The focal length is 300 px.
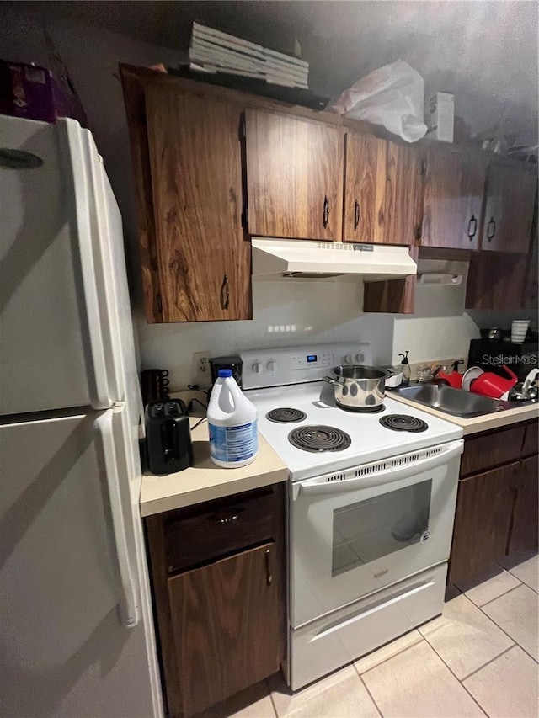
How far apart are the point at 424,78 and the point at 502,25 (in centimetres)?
33

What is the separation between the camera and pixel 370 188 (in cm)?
128

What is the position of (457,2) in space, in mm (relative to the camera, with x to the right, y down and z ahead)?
(677, -1285, 1073)

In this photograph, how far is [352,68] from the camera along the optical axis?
142 cm

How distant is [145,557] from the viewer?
844mm

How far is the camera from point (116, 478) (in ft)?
2.13

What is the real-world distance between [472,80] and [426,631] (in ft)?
8.60

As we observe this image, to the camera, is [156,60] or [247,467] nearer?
[247,467]

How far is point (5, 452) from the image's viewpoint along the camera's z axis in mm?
580

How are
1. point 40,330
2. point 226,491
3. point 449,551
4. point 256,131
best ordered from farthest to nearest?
point 449,551 > point 256,131 > point 226,491 > point 40,330

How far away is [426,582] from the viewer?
1323mm

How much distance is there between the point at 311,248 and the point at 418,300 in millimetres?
1063

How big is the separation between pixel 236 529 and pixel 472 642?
1293 millimetres

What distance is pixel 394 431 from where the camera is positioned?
1.21m

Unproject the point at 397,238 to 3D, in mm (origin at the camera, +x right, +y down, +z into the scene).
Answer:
(592, -555, 1374)

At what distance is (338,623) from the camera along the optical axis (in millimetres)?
1162

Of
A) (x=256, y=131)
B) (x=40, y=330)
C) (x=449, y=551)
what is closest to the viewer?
(x=40, y=330)

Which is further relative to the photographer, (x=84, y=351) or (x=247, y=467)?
(x=247, y=467)

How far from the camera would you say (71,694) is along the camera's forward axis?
0.74 meters

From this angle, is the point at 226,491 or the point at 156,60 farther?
the point at 156,60

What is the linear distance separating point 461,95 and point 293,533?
2.22 metres

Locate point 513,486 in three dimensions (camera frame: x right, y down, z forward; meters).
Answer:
(1.20, 0.62, 1.47)

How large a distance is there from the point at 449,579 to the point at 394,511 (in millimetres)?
568
